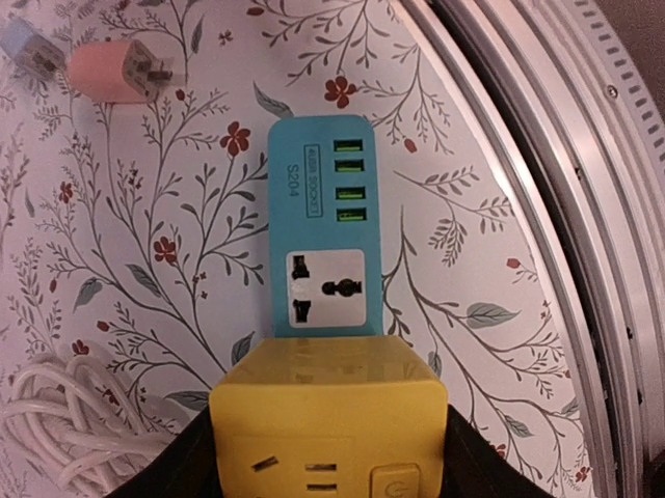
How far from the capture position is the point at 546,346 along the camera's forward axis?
180 millimetres

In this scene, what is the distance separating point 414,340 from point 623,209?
170 mm

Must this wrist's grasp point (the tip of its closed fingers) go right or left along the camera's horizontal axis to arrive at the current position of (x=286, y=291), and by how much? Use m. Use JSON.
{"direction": "left", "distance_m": 0.019}

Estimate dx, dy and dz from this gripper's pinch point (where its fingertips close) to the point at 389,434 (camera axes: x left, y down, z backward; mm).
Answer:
(-14, -7, 17)

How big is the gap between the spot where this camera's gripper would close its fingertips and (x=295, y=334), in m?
0.063

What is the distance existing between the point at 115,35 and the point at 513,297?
309 mm

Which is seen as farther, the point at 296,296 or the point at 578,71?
the point at 578,71

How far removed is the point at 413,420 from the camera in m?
0.076

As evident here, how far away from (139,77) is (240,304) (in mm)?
138

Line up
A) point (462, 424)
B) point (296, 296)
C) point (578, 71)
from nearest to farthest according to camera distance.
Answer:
point (462, 424)
point (296, 296)
point (578, 71)

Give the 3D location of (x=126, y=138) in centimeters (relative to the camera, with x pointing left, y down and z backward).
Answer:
(12.4, -6.4, -18.6)

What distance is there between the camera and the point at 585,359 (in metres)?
0.185

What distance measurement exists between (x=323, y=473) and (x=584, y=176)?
219 millimetres

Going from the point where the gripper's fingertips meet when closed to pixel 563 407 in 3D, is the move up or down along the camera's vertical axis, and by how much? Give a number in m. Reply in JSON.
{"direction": "down", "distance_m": 0.054}

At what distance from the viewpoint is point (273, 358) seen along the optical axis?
104mm

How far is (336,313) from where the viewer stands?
0.495 ft

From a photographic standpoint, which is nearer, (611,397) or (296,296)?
(296,296)

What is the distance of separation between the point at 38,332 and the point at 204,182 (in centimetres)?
16.5

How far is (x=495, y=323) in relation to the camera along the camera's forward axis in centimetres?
18.1

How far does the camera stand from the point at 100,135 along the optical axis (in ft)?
0.610

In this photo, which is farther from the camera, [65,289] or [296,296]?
[65,289]

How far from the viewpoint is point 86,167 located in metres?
0.186

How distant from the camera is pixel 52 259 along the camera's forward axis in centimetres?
18.5

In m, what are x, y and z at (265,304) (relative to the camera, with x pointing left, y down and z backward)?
(0.034, 0.032, -0.183)

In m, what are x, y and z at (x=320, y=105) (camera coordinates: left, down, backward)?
(0.005, -0.076, -0.184)

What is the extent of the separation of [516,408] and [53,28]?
0.435m

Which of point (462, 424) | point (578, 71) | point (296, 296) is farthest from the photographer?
point (578, 71)
